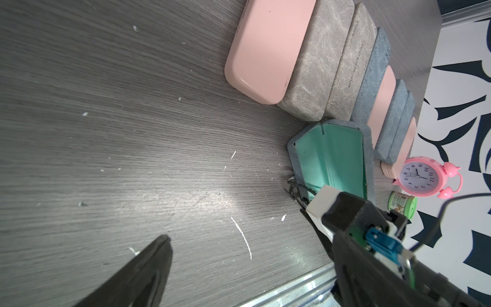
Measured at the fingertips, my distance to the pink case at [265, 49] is 0.16 m.
